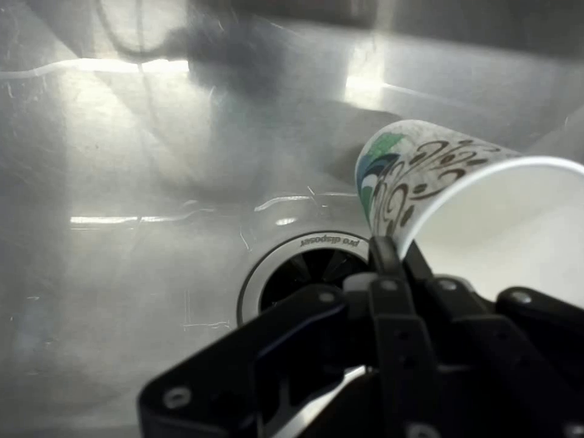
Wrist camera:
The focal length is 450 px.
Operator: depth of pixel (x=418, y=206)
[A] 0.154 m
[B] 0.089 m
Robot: [A] 0.154 m
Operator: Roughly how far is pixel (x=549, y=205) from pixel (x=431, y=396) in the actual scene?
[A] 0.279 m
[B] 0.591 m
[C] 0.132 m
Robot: [C] 0.132 m
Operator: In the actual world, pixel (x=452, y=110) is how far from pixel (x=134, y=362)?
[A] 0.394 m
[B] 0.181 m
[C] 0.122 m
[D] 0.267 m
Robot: [D] 0.267 m
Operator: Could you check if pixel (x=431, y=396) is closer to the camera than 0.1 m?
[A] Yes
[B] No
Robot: [A] Yes
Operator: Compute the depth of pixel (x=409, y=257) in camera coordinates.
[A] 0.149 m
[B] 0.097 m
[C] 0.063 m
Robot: [A] 0.149 m
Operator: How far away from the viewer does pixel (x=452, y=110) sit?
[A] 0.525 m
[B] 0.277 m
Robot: [B] 0.277 m
